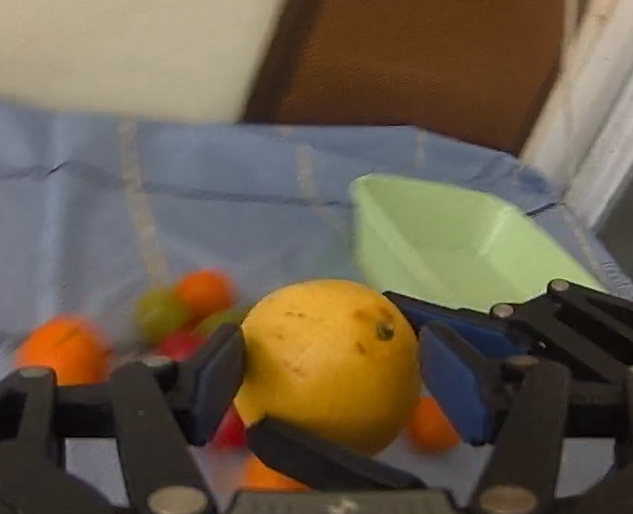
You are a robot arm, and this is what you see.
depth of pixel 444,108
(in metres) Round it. Around 0.59 metres.
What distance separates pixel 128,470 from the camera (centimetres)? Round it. Looks like 7 centimetres.
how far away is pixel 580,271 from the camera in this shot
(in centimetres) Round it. About 41 centimetres.
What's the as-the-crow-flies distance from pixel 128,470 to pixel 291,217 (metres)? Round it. Close to 0.38 metres.
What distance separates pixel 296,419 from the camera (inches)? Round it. It's 6 inches away.
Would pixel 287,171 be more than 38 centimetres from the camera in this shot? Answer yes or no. Yes
